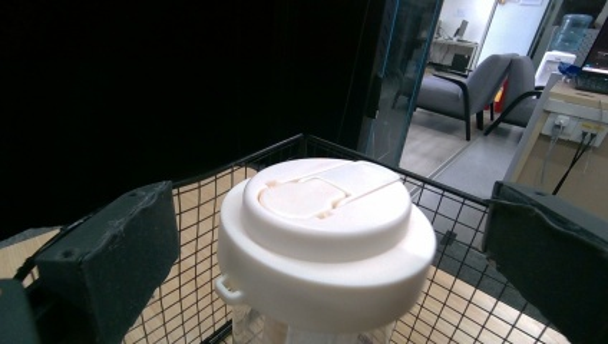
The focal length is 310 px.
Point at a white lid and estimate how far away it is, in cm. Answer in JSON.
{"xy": [326, 250], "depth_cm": 9.7}
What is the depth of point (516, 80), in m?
2.914
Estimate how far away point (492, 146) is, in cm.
278.5
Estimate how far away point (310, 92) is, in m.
1.370
